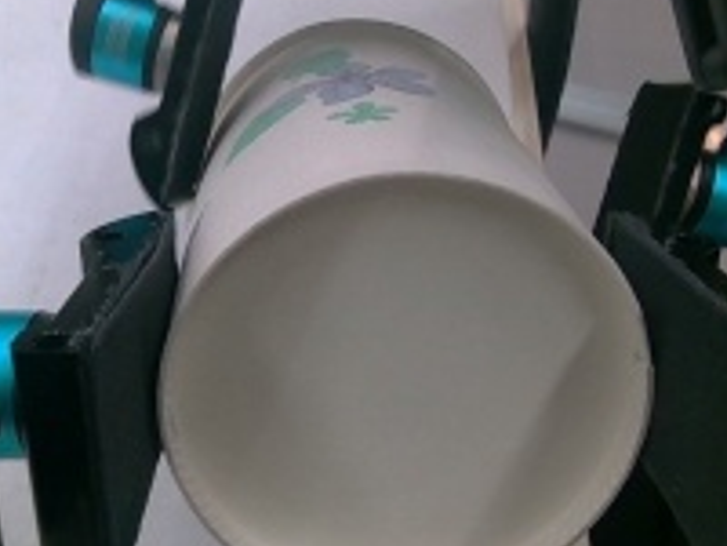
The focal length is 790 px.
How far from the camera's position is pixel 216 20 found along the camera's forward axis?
12.7 centimetres

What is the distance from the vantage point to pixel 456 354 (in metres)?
0.085

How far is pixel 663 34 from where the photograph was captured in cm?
131.1

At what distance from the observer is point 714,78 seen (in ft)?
0.404

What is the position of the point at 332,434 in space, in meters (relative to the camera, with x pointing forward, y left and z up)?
(0.086, 0.003, -0.018)

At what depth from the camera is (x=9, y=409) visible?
0.255 feet

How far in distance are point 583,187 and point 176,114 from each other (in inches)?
39.32

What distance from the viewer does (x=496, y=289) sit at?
0.083 m

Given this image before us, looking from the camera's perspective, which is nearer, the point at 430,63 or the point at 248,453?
the point at 248,453

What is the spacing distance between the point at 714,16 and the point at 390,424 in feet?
0.268

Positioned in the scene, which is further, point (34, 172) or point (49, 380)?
point (34, 172)

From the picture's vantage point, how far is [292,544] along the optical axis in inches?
3.47

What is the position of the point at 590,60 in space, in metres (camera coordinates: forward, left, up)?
(1.227, -0.347, 0.328)

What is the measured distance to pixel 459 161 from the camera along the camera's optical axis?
80mm

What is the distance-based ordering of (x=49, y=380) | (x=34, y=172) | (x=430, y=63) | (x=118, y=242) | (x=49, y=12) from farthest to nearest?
(x=49, y=12) → (x=34, y=172) → (x=430, y=63) → (x=118, y=242) → (x=49, y=380)

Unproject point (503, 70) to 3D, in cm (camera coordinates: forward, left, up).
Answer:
(30.7, -5.4, 7.8)

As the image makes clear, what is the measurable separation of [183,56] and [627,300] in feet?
0.261

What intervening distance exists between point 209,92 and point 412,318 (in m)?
0.065

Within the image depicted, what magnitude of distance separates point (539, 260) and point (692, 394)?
0.023 meters

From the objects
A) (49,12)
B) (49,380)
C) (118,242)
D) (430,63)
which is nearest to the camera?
(49,380)

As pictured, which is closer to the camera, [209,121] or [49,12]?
[209,121]

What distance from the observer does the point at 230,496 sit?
0.284ft
